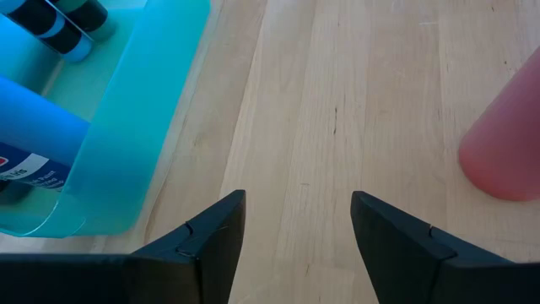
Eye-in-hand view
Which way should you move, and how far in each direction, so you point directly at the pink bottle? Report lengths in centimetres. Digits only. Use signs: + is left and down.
[-9.4, -1.6]
